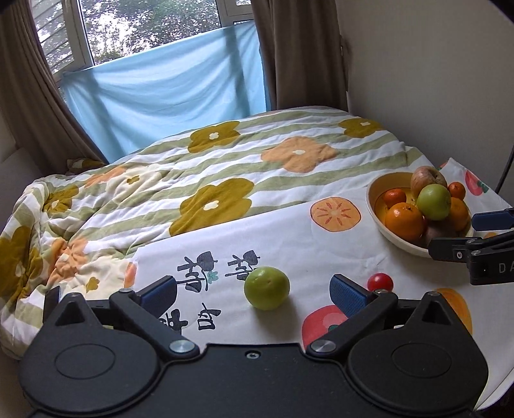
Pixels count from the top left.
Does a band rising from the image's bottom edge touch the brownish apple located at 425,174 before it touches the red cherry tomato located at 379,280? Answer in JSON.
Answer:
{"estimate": "no"}
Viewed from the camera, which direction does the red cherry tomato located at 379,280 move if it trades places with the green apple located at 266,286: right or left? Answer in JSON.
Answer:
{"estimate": "left"}
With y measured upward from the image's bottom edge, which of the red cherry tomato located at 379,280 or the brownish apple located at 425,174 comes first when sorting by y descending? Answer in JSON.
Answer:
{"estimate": "the brownish apple"}
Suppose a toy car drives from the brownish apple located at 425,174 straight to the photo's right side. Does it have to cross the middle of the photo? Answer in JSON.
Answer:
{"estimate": "no"}
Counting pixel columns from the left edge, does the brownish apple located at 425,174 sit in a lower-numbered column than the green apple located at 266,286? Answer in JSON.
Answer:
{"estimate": "no"}
